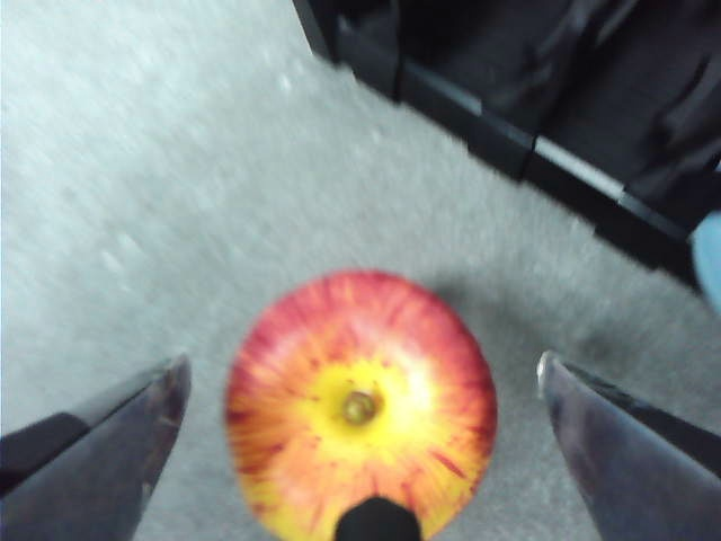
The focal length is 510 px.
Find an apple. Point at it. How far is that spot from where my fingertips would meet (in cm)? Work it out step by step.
Where the fingertips would meet: at (368, 366), depth ≈ 13.4 cm
Apple: at (362, 393), depth ≈ 11.3 cm
Ahead = object depth - fingertip depth = 11.3 - 13.4 = -2.1 cm
Right of the fingertips ≈ -0.1 cm
Down from the fingertips ≈ 0.2 cm
Straight-line distance = sqrt(ahead^2 + right^2 + down^2) = sqrt((-2.1)^2 + (-0.1)^2 + 0.2^2) = 2.1 cm
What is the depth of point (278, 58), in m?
0.230
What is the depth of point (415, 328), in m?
0.114
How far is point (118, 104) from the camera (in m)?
0.236
